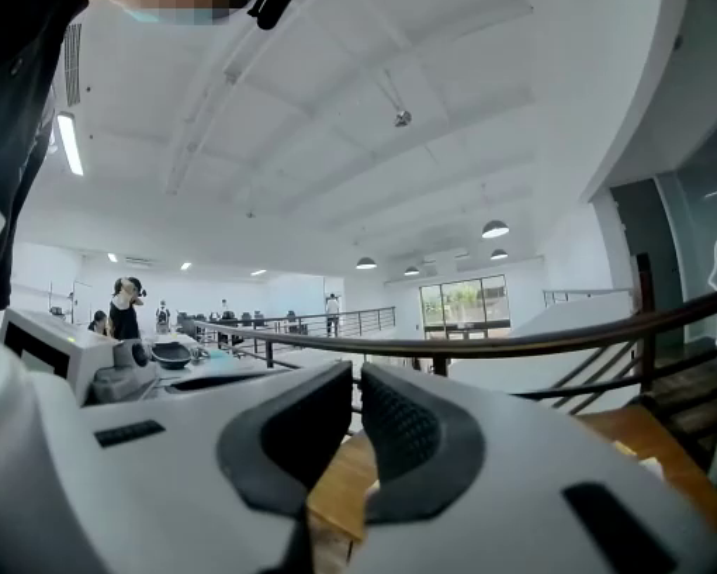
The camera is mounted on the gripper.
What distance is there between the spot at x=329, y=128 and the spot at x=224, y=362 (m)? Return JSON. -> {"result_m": 3.15}
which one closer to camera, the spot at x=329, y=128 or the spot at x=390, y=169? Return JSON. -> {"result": "spot at x=329, y=128"}
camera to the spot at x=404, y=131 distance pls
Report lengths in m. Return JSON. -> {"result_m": 2.67}
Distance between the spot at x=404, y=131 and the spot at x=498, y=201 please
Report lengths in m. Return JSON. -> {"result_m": 3.65}
